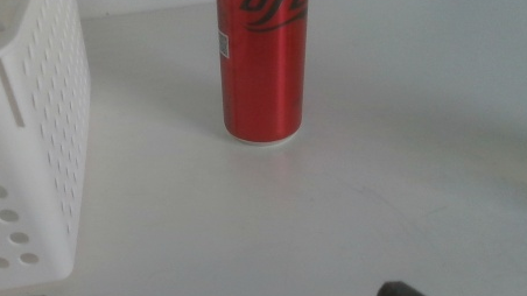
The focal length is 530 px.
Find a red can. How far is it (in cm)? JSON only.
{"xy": [261, 6], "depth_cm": 29.3}
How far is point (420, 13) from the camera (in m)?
0.527
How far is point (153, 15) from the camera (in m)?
0.600
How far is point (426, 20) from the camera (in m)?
0.514
